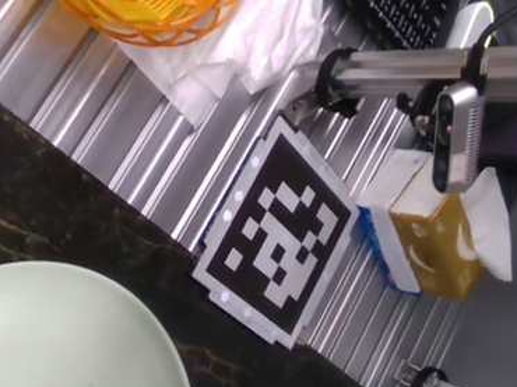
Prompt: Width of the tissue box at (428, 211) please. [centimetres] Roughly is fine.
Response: 7 cm, roughly.

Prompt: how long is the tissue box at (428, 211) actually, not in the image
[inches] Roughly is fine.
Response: My estimate is 6 in.

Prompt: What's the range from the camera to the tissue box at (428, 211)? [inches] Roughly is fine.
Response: I'd say 25 in.

